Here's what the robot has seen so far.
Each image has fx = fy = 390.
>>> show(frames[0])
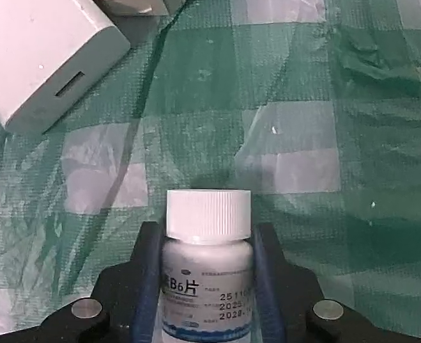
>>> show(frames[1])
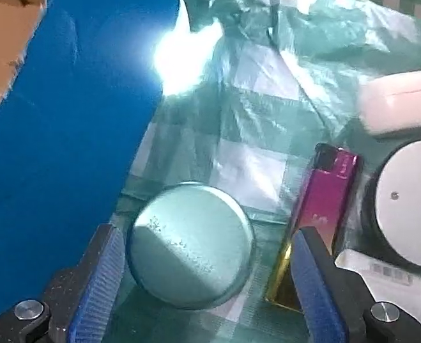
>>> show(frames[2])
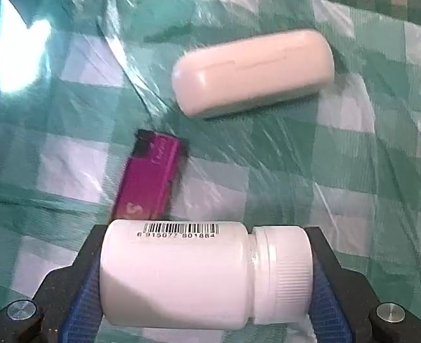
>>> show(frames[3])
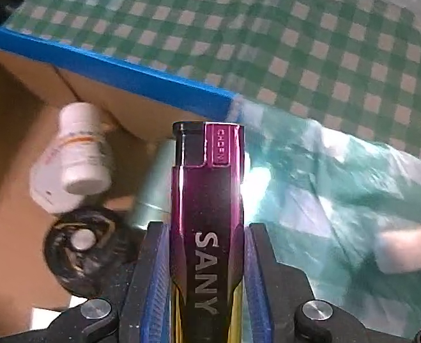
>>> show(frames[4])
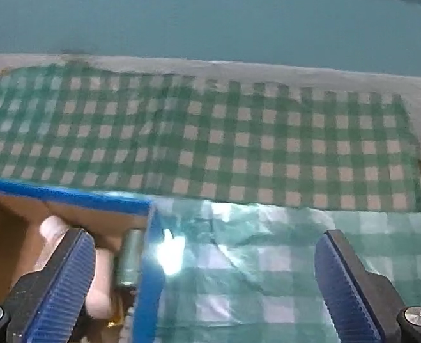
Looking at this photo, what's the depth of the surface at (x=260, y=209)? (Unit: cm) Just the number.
45.5
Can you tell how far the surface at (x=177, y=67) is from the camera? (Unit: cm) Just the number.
97.5
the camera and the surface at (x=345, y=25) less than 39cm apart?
no
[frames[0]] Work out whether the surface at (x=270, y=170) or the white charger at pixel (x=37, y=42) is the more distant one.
surface at (x=270, y=170)
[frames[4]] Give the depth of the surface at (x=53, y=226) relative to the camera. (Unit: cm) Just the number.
40.1
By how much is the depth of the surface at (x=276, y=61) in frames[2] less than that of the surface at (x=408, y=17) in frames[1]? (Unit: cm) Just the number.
4.5
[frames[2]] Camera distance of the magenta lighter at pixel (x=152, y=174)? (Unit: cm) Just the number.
17.5
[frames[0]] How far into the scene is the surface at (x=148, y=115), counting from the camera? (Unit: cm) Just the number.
13.3
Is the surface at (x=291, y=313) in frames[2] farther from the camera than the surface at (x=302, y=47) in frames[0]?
no
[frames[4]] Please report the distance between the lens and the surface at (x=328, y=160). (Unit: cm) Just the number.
87.0
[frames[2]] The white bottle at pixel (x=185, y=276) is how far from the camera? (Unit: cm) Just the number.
10.2
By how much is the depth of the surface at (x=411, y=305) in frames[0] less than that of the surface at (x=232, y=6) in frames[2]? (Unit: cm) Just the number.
7.6
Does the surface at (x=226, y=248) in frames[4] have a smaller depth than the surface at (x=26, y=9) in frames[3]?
yes
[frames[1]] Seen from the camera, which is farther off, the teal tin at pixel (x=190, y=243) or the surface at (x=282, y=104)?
surface at (x=282, y=104)
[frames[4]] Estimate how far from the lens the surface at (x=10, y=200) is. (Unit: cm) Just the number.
39.9
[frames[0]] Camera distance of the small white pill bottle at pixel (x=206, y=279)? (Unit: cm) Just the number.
10.7
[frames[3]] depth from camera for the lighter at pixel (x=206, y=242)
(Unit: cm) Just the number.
10.7
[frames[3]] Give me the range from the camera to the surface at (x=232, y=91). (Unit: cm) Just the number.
65.9
